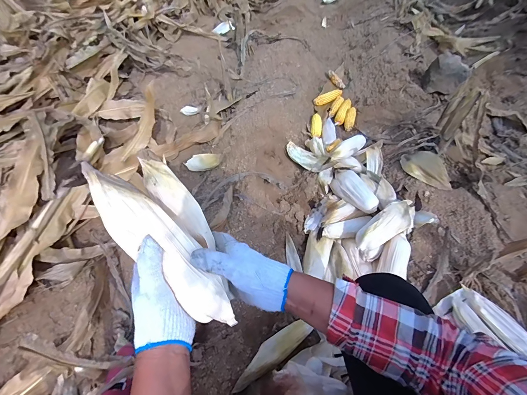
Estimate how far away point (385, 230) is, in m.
0.812
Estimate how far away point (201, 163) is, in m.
1.109
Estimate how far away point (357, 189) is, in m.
0.933
